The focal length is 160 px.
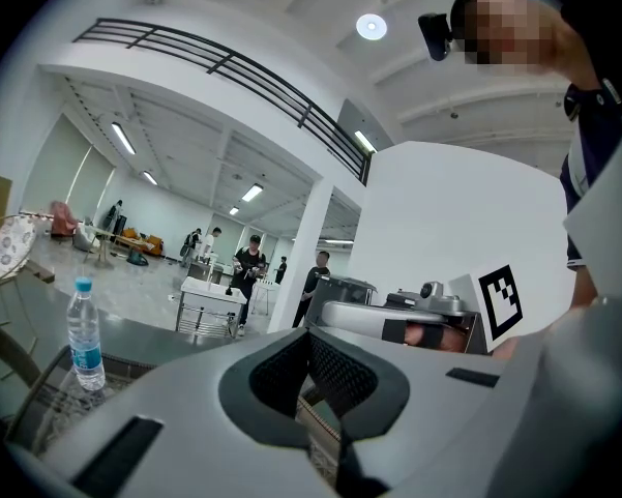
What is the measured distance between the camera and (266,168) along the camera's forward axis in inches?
100.31

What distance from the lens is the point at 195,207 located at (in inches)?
180.34

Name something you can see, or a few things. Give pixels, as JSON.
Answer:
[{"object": "water bottle", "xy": [84, 335]}]

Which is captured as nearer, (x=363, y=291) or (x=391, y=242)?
(x=363, y=291)

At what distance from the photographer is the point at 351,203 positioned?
253.4 cm

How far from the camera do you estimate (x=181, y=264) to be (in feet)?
13.615

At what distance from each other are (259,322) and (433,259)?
2.989 metres

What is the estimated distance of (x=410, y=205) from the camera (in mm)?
1983

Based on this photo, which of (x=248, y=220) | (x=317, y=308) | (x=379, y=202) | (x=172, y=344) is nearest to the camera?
(x=172, y=344)

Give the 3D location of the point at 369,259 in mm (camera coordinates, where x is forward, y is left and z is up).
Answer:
(2210, -863, -149)

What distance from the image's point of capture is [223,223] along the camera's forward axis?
5113mm

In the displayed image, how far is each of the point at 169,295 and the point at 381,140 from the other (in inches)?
236.02

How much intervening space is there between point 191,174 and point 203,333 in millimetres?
3734

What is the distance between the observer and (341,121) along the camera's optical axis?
3292 mm

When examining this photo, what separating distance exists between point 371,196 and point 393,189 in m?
0.408

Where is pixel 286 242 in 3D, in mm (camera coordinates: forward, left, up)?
(5533, 888, 226)

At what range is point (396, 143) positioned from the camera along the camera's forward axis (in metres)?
3.466

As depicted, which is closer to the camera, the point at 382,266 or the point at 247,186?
the point at 382,266
